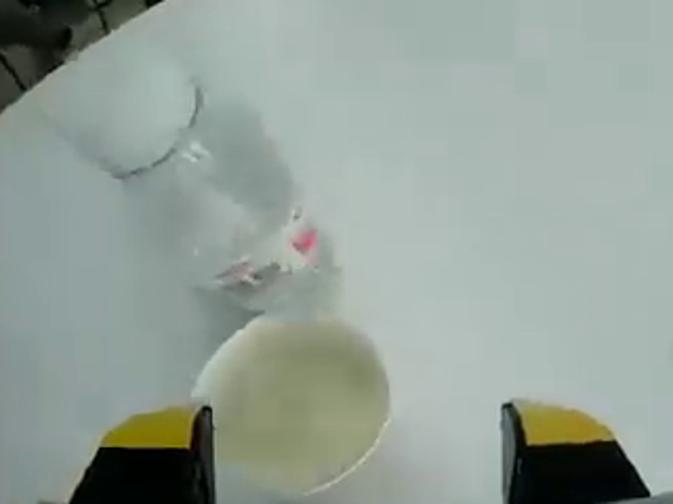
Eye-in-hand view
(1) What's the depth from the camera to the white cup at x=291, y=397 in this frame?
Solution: About 15.7 cm.
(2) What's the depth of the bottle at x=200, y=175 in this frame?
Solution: About 28.0 cm.
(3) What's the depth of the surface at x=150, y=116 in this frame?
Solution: About 30.1 cm.
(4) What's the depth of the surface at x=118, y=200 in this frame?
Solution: About 28.5 cm.
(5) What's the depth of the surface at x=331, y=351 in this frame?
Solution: About 15.7 cm.
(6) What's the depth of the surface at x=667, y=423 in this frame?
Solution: About 19.3 cm.
